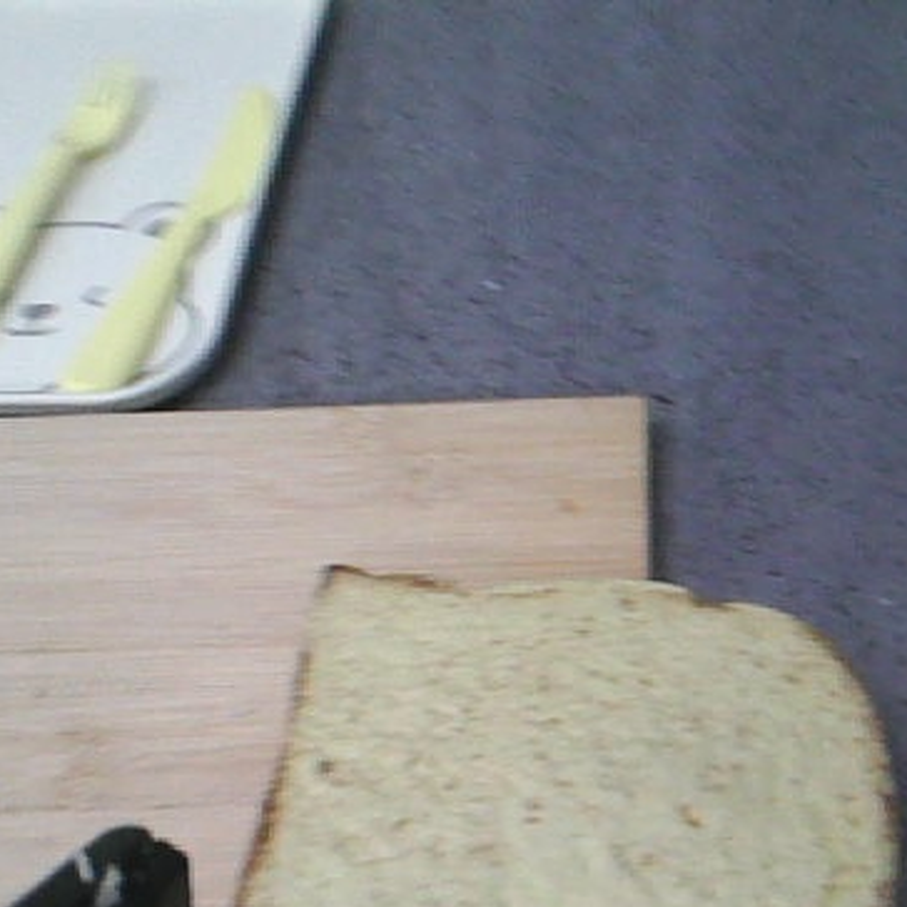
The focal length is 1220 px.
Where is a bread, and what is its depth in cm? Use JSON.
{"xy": [579, 821], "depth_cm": 27.3}
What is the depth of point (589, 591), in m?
0.309
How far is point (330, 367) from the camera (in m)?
0.405
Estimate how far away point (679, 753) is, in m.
0.281
